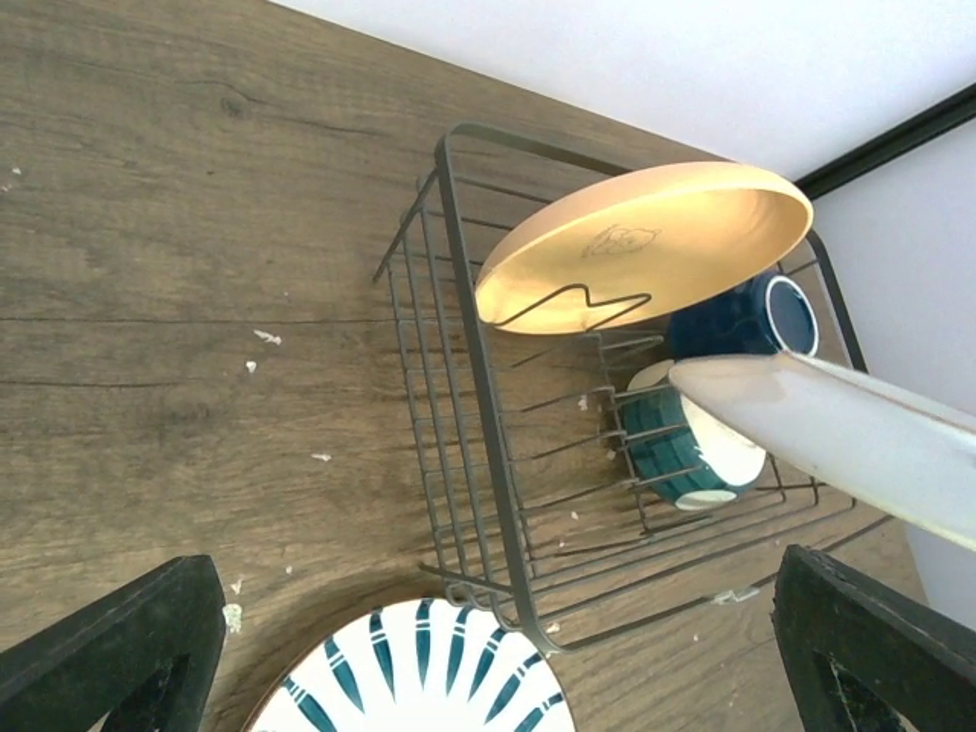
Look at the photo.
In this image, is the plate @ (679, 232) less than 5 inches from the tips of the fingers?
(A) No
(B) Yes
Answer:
(A)
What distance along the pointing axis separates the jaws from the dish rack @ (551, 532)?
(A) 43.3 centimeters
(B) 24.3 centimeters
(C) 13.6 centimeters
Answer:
(B)
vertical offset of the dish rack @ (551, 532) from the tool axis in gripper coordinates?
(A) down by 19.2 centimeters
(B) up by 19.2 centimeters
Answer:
(A)
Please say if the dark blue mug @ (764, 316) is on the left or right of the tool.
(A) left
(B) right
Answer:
(B)
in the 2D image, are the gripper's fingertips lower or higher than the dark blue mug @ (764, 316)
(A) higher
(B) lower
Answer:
(B)
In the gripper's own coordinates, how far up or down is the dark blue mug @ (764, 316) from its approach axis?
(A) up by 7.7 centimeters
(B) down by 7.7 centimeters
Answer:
(B)
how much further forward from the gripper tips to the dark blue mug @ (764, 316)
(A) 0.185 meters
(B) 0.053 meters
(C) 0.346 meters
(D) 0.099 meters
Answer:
(C)
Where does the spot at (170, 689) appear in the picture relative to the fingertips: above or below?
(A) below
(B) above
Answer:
(A)
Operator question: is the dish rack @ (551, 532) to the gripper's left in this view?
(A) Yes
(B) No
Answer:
(B)
